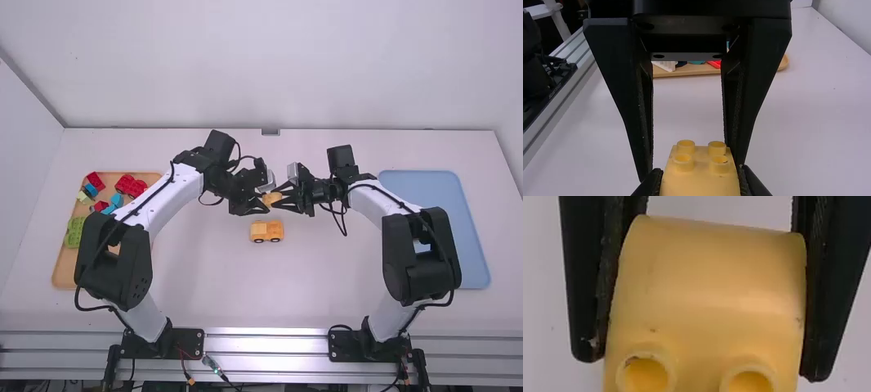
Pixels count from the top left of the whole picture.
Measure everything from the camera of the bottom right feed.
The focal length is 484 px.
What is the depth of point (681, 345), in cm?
7.6
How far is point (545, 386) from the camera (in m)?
0.248
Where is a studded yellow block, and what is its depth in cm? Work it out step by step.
Location: (707, 330)
Opposite edges: (606, 353), (797, 378)
Apparent size = sqrt((797 - 606)^2 + (378 - 353)^2) = 193 px
Physical size: about 3.1 cm
Depth = focal length * physical size / apparent size = 484 * 3.1 / 193 = 7.8 cm
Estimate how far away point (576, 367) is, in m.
0.254
